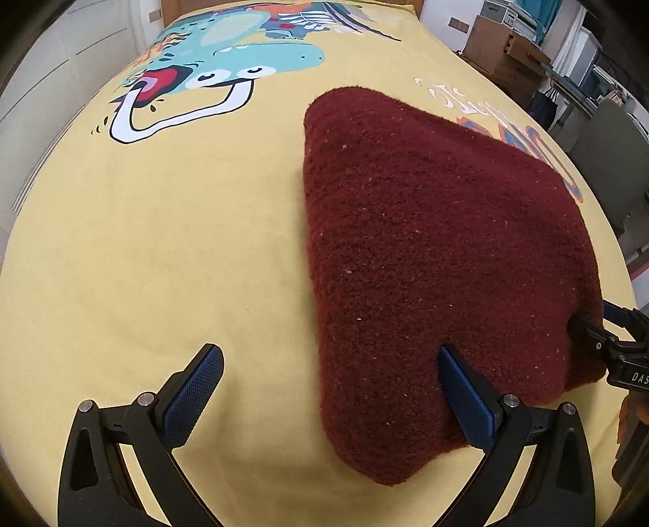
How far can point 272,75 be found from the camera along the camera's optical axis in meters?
0.295

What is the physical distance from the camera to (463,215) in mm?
117

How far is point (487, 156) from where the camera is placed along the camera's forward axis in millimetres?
139

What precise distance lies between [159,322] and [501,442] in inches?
7.64

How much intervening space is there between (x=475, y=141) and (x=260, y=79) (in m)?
0.322

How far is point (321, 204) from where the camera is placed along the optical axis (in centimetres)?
12.5

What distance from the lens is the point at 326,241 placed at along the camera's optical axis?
11.7 centimetres

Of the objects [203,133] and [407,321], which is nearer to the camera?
[407,321]

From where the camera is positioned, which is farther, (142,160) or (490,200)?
(142,160)

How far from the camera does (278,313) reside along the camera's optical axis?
0.519 ft

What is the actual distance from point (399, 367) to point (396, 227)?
6.2cm

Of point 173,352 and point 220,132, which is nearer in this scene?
point 173,352

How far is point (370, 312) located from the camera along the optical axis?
103 mm

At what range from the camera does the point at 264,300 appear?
0.160 meters

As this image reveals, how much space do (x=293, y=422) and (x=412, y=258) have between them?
0.117 m

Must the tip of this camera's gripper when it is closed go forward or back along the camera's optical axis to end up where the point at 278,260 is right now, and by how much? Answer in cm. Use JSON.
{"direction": "forward", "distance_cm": 4.1}

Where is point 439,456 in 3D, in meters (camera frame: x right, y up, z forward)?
(0.079, -0.127, 0.126)

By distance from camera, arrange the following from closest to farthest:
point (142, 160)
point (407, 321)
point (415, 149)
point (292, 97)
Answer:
1. point (407, 321)
2. point (415, 149)
3. point (142, 160)
4. point (292, 97)

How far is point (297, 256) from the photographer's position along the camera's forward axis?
17.4 centimetres

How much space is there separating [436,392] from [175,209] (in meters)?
0.224

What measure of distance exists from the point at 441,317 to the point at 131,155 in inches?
13.60

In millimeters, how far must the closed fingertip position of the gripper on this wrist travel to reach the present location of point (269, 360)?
43

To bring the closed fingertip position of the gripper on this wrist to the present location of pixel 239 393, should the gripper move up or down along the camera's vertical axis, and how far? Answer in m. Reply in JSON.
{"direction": "down", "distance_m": 0.040}

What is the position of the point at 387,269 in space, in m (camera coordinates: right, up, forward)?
(0.027, 0.002, 0.107)

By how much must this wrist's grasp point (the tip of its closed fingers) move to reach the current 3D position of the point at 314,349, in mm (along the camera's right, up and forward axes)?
(-7, -12, 21)

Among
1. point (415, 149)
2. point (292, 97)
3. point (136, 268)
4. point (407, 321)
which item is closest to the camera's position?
point (407, 321)

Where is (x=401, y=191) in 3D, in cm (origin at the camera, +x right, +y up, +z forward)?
(3.7, 4.1, 11.6)
